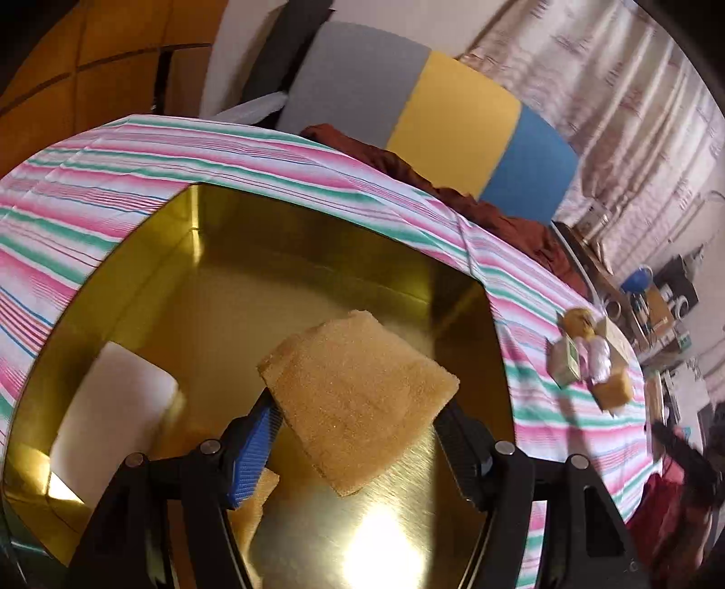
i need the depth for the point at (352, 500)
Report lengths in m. 0.144 meters
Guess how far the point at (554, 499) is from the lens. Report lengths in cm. 5.2 centimeters
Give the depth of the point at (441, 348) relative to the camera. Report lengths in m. 0.245 meters
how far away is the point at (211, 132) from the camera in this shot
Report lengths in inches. 13.7 inches
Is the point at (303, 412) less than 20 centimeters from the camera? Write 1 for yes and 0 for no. 1
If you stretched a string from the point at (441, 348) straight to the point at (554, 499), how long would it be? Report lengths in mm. 195 millimeters
